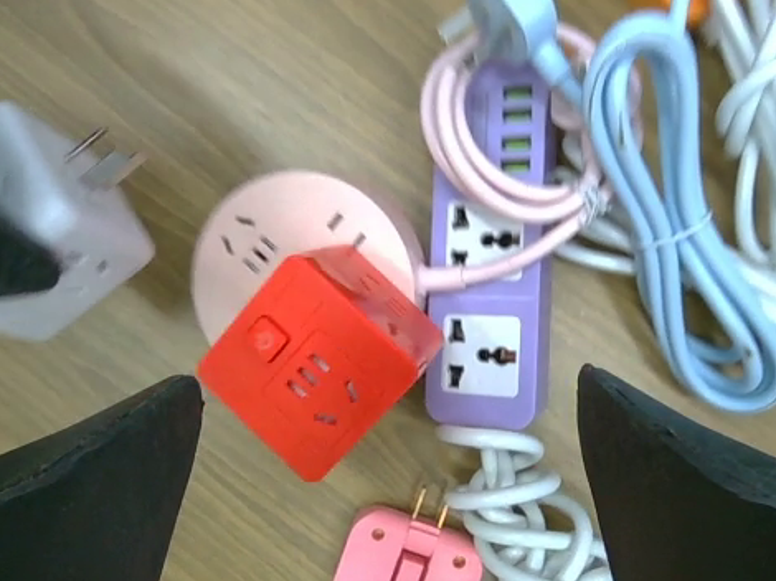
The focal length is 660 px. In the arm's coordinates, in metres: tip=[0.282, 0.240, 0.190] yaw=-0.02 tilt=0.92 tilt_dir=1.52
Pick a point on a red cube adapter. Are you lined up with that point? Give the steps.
Red cube adapter: at (327, 347)
Spot straight below the gripper: (388, 371)
Offset right in the image ≈ -0.019 m
Offset up in the image ≈ 0.008 m
Image right, in the arm's axes = (cos(yaw), sin(yaw)) = (cos(-0.02), sin(-0.02)) = (1.000, -0.020)
Image up, in the arm's axes = (-sin(yaw), cos(yaw)) = (0.020, 1.000)
Move = offset right · image right + offset up · image up = -0.019 · (1.000, -0.020) + 0.008 · (0.020, 1.000) = (-0.019, 0.008) m
New position = tip + move = (0.282, 0.240) + (-0.019, 0.008) = (0.263, 0.248) m
Distance to move = √((-0.019)² + 0.008²) = 0.021 m
Lined up (within 0.02 m)? 0.021 ≥ 0.02, so no
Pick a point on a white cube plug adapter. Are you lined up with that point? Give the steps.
White cube plug adapter: at (45, 180)
Spot straight below the gripper: (388, 371)
Offset right in the image ≈ -0.104 m
Offset up in the image ≈ 0.061 m
Image right, in the arm's axes = (cos(yaw), sin(yaw)) = (cos(-0.02), sin(-0.02)) = (1.000, -0.020)
Image up, in the arm's axes = (-sin(yaw), cos(yaw)) = (0.020, 1.000)
Move = offset right · image right + offset up · image up = -0.104 · (1.000, -0.020) + 0.061 · (0.020, 1.000) = (-0.103, 0.063) m
New position = tip + move = (0.282, 0.240) + (-0.103, 0.063) = (0.179, 0.303) m
Distance to move = √((-0.103)² + 0.063²) = 0.121 m
Lined up (within 0.02 m)? 0.121 ≥ 0.02, so no
